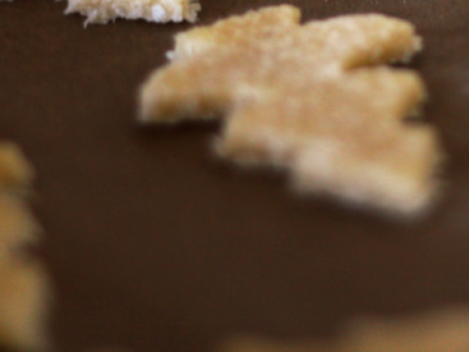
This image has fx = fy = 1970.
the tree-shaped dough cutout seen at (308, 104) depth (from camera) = 32 centimeters.
